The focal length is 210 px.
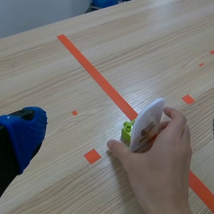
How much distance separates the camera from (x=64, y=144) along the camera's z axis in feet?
1.090

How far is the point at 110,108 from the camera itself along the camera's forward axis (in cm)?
38.0

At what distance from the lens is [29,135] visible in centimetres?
10.1

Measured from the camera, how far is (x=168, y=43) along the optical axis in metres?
0.513

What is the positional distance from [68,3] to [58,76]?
1.264 metres

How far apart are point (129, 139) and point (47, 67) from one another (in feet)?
0.793

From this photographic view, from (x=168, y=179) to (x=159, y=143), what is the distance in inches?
1.73

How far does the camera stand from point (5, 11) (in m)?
1.113

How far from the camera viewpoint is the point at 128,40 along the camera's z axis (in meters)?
0.515

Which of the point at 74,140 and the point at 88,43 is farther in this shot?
the point at 88,43

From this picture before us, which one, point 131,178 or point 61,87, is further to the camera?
point 61,87

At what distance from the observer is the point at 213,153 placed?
0.326m

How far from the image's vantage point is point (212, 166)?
1.028 feet

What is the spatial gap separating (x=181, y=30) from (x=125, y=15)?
162 millimetres

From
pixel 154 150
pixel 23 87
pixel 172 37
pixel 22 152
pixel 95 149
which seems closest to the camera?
pixel 22 152

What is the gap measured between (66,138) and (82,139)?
0.088 ft

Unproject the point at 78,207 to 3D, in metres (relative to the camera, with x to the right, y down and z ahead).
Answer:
(-0.037, 0.133, 0.274)

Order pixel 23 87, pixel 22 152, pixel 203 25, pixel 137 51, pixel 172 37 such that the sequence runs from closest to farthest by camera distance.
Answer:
1. pixel 22 152
2. pixel 23 87
3. pixel 137 51
4. pixel 172 37
5. pixel 203 25

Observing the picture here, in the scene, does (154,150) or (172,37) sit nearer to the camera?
(154,150)

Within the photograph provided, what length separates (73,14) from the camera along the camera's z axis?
1.585 metres

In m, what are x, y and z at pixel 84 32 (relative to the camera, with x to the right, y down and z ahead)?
(-0.057, -0.192, 0.533)

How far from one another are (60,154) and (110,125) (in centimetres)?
9.5

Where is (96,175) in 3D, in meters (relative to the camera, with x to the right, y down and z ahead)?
(-0.015, 0.100, 0.303)
